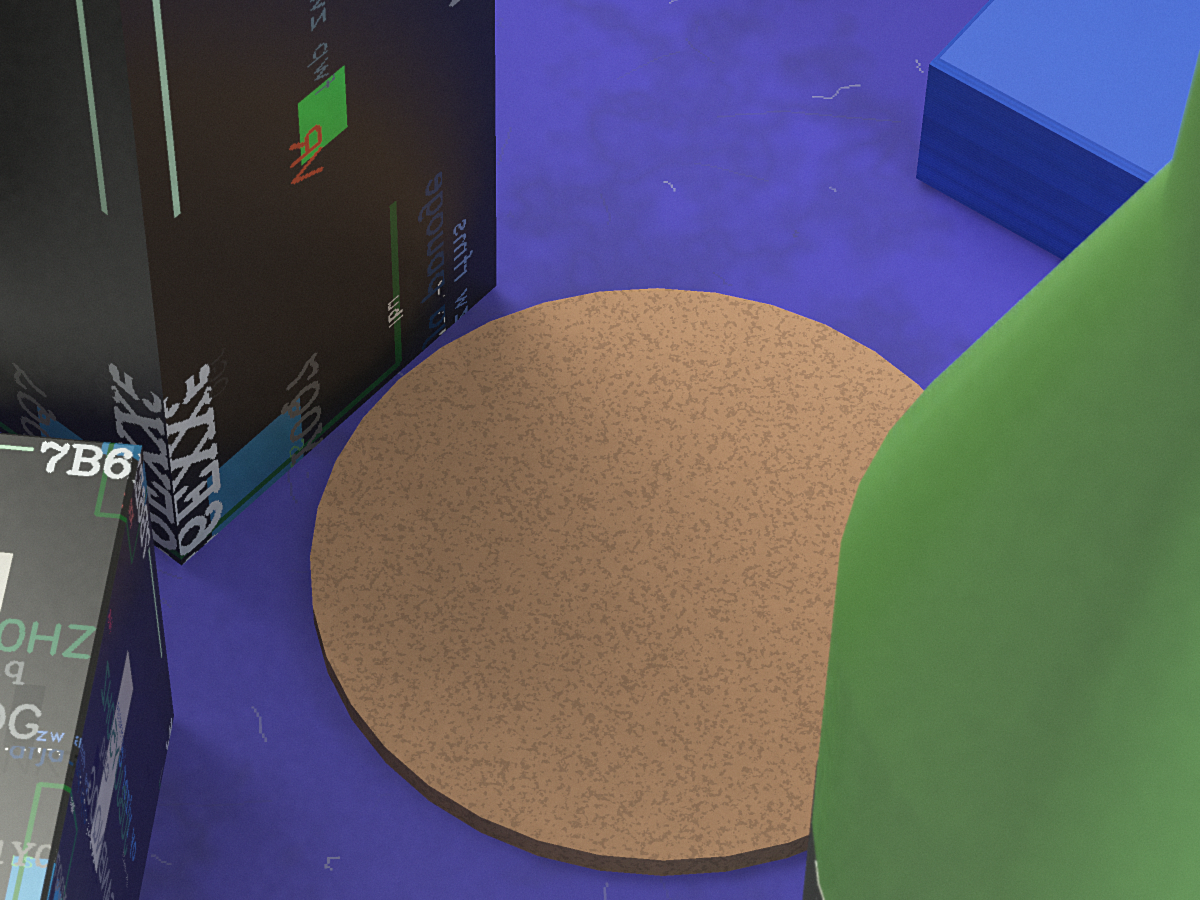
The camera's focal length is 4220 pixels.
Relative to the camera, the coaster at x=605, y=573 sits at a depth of 23 in.
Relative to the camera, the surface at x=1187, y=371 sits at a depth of 13 in.
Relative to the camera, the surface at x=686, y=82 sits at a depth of 26 in.
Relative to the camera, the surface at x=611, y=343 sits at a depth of 24 in.
